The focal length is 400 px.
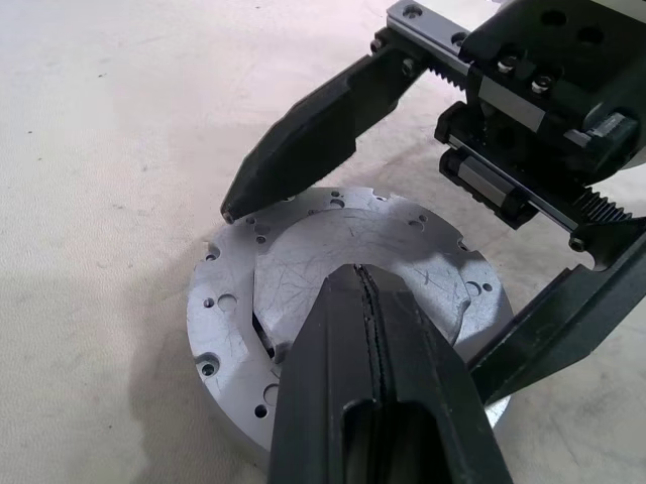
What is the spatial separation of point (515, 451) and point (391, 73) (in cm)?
13.0

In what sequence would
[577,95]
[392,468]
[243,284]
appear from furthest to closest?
[243,284]
[577,95]
[392,468]

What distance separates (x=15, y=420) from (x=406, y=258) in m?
0.128

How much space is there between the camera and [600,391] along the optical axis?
0.469 ft

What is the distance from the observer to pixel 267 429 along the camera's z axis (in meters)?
0.095

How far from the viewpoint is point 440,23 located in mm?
118

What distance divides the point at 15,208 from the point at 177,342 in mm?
96

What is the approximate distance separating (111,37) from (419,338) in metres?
0.287

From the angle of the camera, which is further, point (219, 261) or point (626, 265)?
point (219, 261)

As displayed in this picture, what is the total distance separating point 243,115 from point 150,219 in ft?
0.280

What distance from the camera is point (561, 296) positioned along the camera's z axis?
0.312 feet

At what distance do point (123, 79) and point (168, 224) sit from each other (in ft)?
0.391

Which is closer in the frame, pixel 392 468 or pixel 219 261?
pixel 392 468

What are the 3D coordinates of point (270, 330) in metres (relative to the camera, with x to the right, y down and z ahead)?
(-0.014, 0.022, 0.108)

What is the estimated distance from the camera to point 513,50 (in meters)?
0.099

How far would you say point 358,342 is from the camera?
0.211 feet

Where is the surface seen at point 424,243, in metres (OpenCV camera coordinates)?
(0.034, -0.002, 0.133)

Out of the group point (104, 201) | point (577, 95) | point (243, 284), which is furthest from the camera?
point (104, 201)

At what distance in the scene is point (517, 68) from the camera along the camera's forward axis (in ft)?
0.320

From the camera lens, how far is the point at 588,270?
9.6cm

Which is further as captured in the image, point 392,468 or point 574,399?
point 574,399

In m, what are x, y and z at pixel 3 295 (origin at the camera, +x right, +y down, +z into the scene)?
(-0.114, 0.017, 0.139)

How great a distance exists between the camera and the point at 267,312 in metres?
0.110
